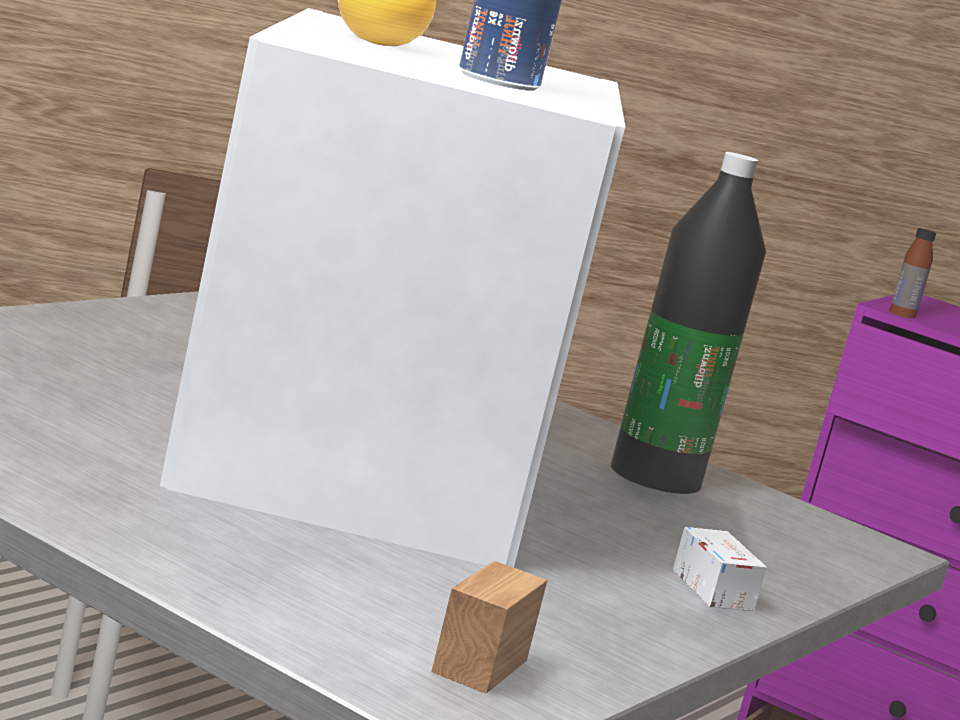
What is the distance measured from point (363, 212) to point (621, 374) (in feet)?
9.316

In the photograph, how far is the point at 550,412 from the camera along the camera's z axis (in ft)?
4.813

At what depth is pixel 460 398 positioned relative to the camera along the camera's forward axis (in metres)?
1.464

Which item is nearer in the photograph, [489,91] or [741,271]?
[489,91]

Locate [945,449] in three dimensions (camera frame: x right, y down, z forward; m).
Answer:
(0.714, 0.137, 2.977)

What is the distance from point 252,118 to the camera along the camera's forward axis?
4.661ft

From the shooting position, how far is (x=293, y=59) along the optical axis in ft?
4.622

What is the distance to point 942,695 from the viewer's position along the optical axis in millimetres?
3081

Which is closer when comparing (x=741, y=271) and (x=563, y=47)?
(x=741, y=271)

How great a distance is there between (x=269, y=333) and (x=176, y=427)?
10.6cm

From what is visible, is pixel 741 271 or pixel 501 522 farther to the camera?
pixel 741 271

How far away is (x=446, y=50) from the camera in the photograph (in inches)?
64.86

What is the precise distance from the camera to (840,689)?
10.382 feet

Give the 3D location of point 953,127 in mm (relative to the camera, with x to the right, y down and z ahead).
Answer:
(1040, -510, 4262)

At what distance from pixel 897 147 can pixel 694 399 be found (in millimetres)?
2626

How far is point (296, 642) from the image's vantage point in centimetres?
127.6

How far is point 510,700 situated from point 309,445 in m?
0.304
